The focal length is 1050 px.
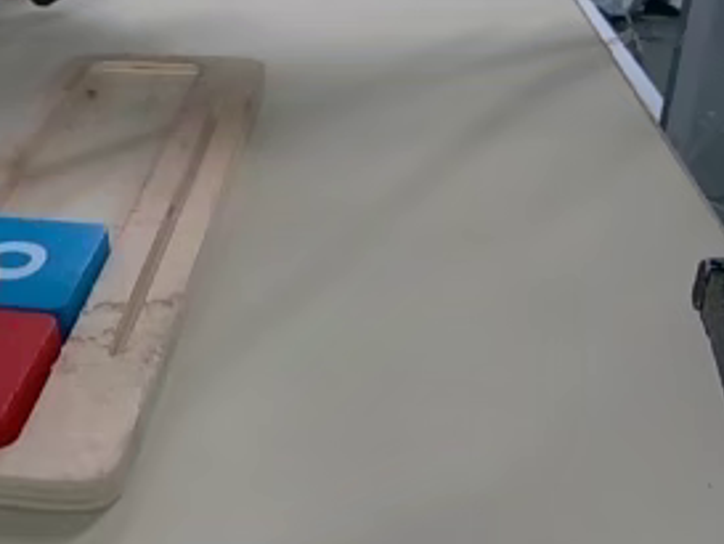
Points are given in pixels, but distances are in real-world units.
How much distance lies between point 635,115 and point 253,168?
0.336ft

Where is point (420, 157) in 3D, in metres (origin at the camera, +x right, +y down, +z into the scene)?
(0.014, -0.028, 0.259)

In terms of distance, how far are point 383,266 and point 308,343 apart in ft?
0.099

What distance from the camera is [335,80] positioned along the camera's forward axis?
290 mm

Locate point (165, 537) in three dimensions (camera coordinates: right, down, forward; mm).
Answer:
(-30, 40, 158)

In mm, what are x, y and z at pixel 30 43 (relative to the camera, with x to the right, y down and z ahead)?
(-101, -69, 305)

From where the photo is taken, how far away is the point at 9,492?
0.159m

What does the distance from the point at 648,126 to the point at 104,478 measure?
0.576 feet

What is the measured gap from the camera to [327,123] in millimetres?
271

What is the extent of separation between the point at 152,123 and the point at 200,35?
0.208 ft

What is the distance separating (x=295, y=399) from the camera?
18.4 centimetres

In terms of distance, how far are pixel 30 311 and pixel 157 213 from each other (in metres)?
0.045

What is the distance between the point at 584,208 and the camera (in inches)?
9.53

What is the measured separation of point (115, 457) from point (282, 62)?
0.164m

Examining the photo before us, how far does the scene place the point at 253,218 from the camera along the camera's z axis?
0.233 metres

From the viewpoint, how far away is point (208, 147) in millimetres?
245

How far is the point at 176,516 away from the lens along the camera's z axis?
0.529 ft

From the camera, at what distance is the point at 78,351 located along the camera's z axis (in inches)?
7.10
